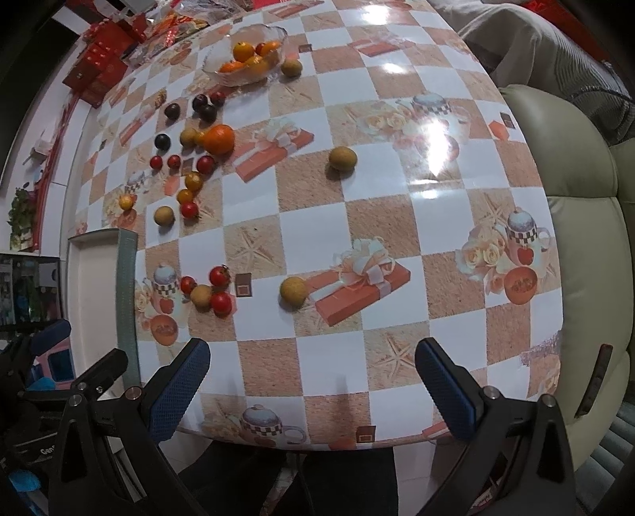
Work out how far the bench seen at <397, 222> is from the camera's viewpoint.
About 22.4 cm.
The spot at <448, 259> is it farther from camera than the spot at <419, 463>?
nope
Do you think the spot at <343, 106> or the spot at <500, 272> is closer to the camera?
The spot at <500, 272> is closest.
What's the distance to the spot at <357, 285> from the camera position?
Somewhere near 23.0 cm.
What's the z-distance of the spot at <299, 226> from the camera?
Approximately 24.1 cm.
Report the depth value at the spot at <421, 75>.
21.9 cm from the camera.
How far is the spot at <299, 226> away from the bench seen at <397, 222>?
That's roughly 9.7 cm.
